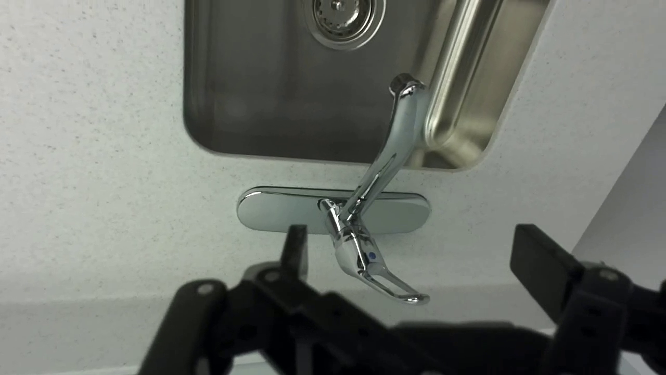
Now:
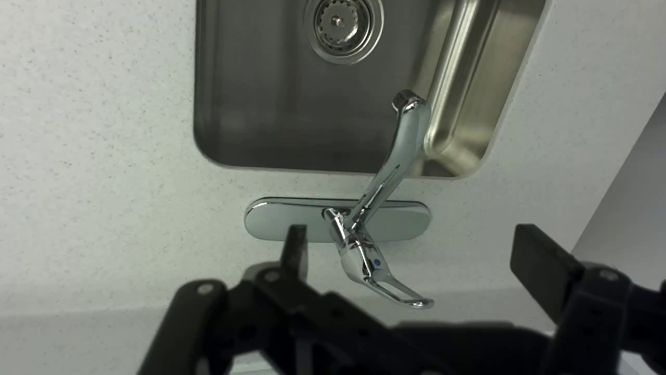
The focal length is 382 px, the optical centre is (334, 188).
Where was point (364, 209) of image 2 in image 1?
[360, 200]
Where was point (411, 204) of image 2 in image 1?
[410, 196]
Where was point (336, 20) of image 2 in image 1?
[336, 3]
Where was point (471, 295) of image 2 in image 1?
[470, 291]
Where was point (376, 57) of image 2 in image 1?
[378, 43]
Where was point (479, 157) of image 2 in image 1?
[482, 149]
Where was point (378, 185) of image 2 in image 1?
[373, 174]
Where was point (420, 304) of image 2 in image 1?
[415, 299]
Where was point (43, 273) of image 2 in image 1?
[30, 260]
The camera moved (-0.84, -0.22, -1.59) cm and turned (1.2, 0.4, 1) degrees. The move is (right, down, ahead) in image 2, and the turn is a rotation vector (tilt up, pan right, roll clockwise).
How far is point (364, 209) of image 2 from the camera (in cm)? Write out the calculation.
In image 1: (360, 200)
Lens distortion: small
Corrected for the turn = (360, 200) rotated by (-1.2, -0.4, -1) degrees = (358, 208)
Shift in x = 358 - 364 = -6 px, too small to triangulate
Depth: about 41.9 cm
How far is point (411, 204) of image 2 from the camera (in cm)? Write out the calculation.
In image 1: (410, 196)
Lens distortion: small
Corrected for the turn = (410, 196) rotated by (-1.2, -0.4, -1) degrees = (407, 203)
Shift in x = 407 - 411 = -4 px, too small to triangulate
Depth: about 51.4 cm
